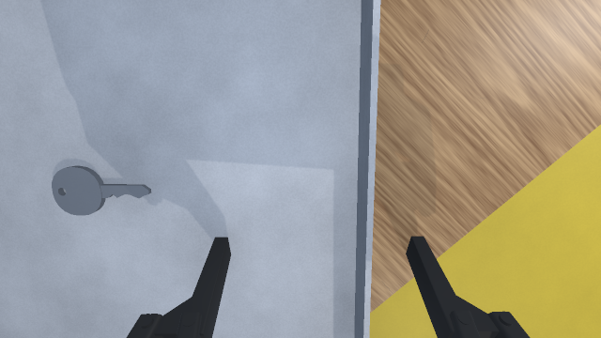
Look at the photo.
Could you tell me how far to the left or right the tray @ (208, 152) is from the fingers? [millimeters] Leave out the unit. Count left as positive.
51
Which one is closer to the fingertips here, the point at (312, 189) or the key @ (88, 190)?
point at (312, 189)
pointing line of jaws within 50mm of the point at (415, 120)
No
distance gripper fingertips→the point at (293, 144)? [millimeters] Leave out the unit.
50
